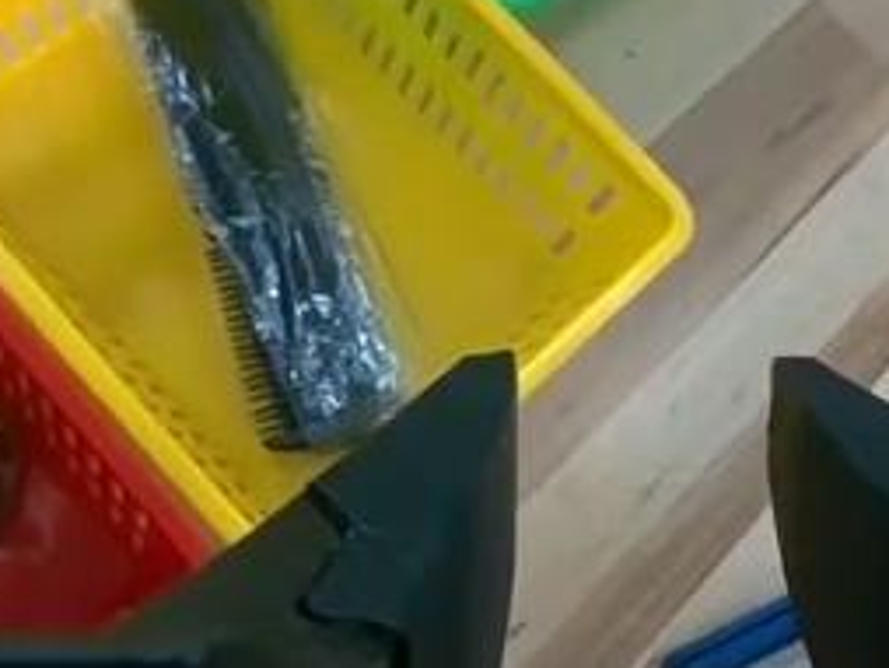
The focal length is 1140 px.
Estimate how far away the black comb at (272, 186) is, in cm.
27.1
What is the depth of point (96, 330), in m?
0.249
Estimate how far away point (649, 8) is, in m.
0.326
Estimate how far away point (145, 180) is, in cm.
27.3
